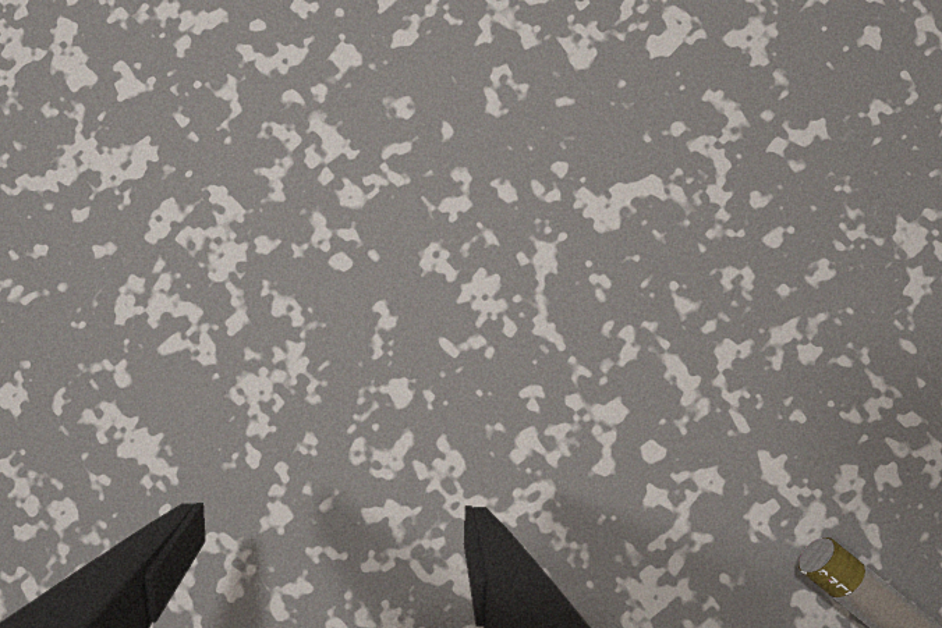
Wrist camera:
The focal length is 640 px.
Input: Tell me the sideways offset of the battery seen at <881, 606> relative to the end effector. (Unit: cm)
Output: I'd say 16.2 cm right.
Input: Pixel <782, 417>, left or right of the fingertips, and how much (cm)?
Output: Probably 14.3 cm right.
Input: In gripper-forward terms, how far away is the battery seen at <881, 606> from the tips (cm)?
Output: Roughly 1.9 cm ahead of the tips.
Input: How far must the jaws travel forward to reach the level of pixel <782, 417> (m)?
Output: Approximately 0.049 m.
